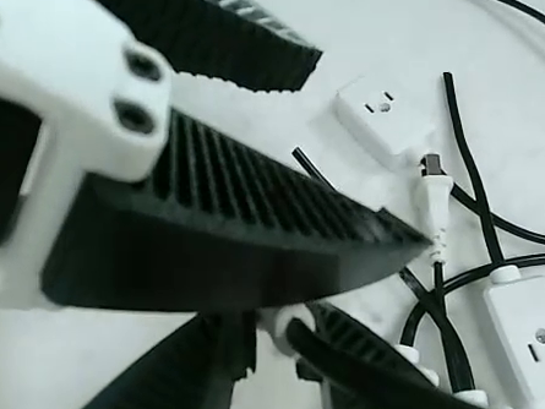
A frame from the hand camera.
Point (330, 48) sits 13 inches from the camera.
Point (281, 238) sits 3 inches from the camera.
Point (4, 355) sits 9 inches from the camera.
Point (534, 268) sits 9 inches from the camera.
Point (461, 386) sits 8 inches from the camera.
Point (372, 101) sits 11 inches from the camera.
